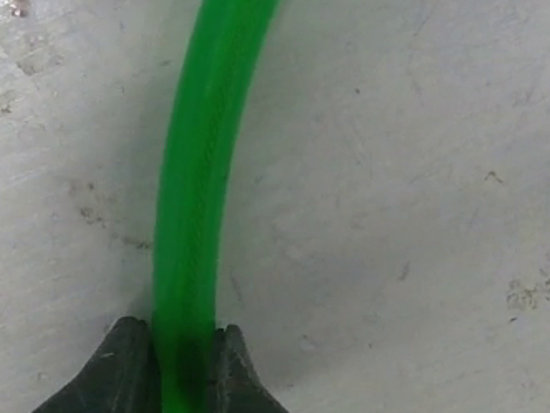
Guess how far the spot at pixel column 77, row 354 is from the lens. Roughly is fine. ~6 inches
which one closer to camera, the spot at pixel column 479, row 335 or the spot at pixel column 159, row 136? The spot at pixel column 159, row 136
What's the camera depth reading for the spot at pixel column 315, row 120? Roughly is fine. ~6 inches
distance from camera to the spot at pixel column 499, row 242? Roughly is fine. ~6 inches
What is the depth value of the spot at pixel column 390, row 239? Roughly is fine. ~6 inches
